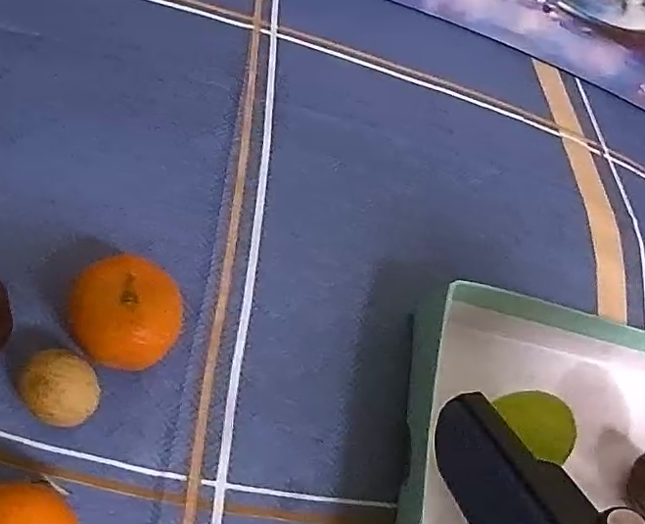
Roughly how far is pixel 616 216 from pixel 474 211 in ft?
0.378

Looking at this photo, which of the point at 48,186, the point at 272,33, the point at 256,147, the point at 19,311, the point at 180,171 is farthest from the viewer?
the point at 272,33

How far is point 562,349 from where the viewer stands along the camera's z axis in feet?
0.908

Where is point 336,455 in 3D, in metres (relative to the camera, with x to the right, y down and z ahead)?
(0.007, 0.072, 0.217)

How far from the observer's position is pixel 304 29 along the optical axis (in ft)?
1.028

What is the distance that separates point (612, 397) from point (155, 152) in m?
0.255

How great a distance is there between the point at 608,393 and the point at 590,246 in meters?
0.082

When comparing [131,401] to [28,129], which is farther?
[28,129]

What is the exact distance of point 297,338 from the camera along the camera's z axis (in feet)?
0.758

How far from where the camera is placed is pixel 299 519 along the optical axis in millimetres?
201

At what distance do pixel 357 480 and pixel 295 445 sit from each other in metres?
0.028

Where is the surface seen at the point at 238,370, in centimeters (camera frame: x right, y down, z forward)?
(-3.0, 4.0, 21.7)

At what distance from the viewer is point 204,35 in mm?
282

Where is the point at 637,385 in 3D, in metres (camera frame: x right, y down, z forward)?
(0.176, 0.068, 0.294)

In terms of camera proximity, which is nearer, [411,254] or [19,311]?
[19,311]

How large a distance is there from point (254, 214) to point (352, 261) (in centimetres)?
4.6

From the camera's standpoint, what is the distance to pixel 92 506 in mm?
175

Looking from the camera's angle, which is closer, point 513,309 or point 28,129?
point 28,129

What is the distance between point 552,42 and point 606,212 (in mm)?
132

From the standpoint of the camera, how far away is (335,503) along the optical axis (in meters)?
0.209

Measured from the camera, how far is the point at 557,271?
0.978 ft

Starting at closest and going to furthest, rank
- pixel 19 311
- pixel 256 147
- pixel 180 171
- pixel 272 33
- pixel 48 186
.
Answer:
pixel 19 311 → pixel 48 186 → pixel 180 171 → pixel 256 147 → pixel 272 33

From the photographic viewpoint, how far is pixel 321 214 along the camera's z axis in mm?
260
